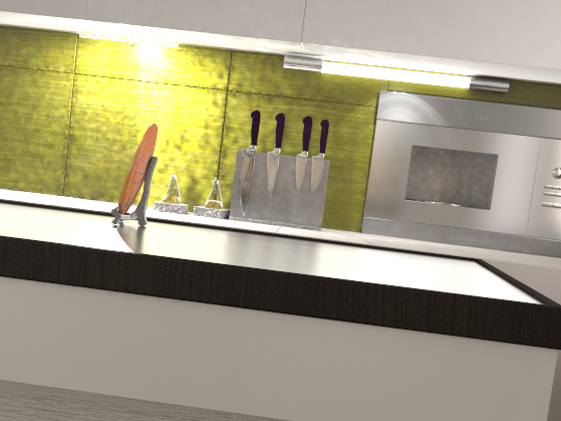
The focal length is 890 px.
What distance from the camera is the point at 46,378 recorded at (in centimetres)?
118

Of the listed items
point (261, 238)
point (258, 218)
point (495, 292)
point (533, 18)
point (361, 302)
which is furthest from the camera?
point (258, 218)

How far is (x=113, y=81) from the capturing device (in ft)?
9.82

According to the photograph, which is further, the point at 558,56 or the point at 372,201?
the point at 372,201

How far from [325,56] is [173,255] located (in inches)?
68.8

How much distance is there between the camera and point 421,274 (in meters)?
1.39

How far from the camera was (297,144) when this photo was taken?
2.97 meters

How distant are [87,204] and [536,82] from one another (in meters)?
1.48

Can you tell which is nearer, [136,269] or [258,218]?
[136,269]

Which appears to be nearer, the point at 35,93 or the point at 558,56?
the point at 558,56

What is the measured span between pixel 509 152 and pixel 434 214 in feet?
1.01

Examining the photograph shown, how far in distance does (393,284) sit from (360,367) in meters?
0.12

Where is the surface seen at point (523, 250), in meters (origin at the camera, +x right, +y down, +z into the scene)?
(0.79, 0.13, 2.92)

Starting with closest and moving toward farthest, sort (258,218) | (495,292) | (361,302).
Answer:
(361,302) < (495,292) < (258,218)

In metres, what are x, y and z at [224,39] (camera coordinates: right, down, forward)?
(-0.17, -0.52, 2.74)

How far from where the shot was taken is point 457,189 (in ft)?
9.61

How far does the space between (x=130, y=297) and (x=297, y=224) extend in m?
1.67

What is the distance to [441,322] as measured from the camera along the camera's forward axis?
1147 mm

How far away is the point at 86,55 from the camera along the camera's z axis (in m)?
2.99

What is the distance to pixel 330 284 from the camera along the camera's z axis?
115 centimetres

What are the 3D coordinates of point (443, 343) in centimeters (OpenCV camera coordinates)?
(21, 17, 115)

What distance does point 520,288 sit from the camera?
1354mm

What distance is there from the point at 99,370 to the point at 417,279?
48cm
